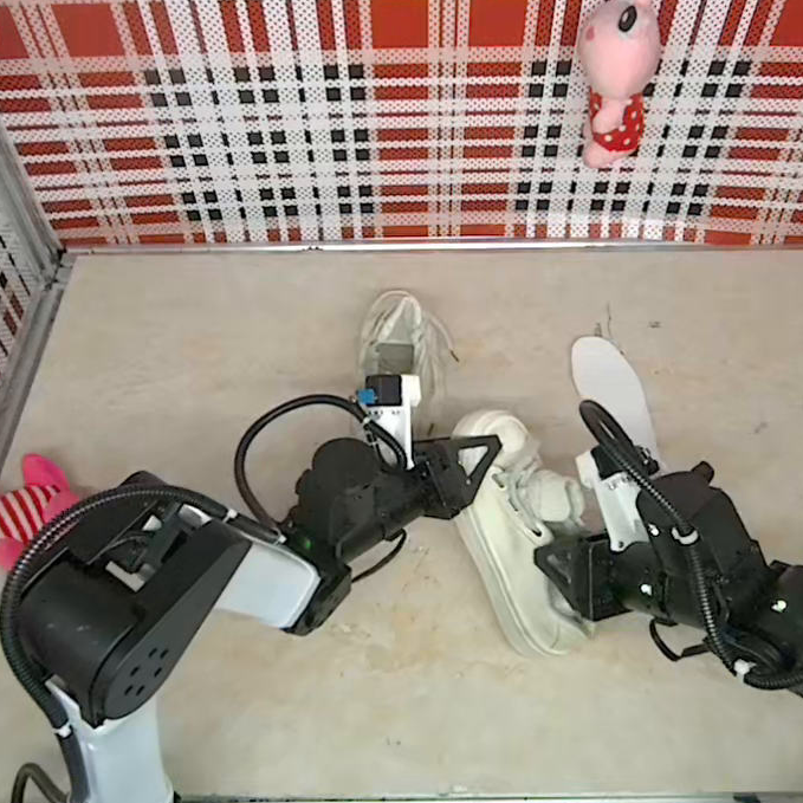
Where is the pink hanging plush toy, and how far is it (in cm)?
(616, 44), 91.4 cm
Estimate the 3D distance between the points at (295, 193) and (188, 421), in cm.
36.7
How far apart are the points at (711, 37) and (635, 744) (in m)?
0.79
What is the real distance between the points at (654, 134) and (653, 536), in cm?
67.3
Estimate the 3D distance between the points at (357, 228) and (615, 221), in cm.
37.9
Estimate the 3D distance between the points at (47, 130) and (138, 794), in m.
0.82
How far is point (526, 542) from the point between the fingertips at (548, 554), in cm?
2.5
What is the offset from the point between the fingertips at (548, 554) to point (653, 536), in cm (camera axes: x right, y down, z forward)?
5.2, -5.9, -18.1
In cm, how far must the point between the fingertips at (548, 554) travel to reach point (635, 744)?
20.0
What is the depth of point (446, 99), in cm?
110.8
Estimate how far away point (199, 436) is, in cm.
104.9
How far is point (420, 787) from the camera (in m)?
0.80
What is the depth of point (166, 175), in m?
1.19
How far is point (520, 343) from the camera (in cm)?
114.4
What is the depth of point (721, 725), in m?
0.84
